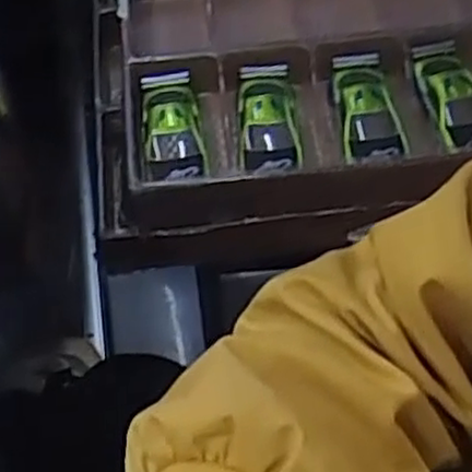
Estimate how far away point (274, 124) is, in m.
0.667
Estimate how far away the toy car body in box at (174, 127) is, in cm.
68.8
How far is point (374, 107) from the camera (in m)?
0.664
